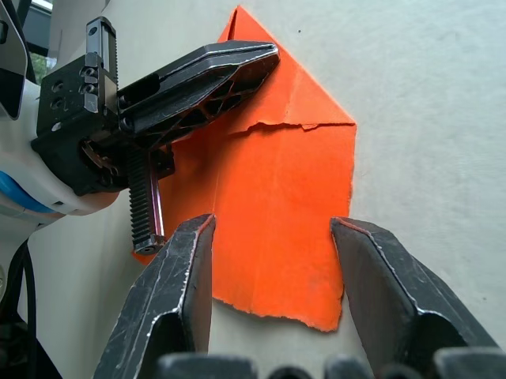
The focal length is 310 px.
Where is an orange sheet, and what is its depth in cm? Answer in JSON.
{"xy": [269, 167], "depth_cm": 12.5}
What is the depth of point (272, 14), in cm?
14.9
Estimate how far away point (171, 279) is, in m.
0.064
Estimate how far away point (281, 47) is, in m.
0.136
